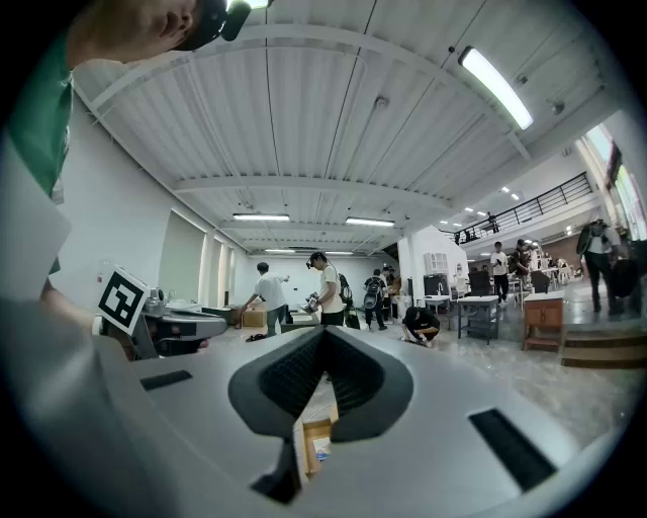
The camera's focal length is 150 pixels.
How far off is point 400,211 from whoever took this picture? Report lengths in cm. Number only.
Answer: 360.4
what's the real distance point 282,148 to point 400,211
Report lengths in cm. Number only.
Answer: 310.5
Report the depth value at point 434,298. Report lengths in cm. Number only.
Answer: 315.5
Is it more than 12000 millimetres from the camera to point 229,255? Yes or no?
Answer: No.
